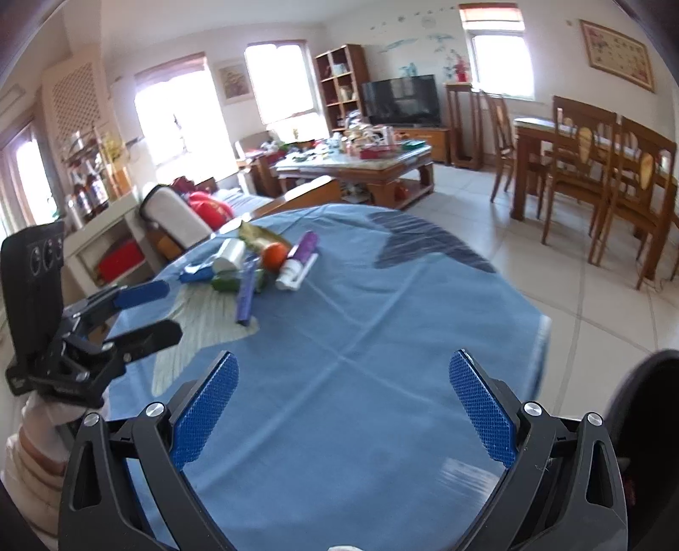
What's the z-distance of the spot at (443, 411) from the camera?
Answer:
Roughly 0.16 m.
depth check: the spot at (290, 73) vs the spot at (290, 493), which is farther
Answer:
The spot at (290, 73).
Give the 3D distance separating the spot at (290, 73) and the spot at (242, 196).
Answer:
Roughly 2.79 m.
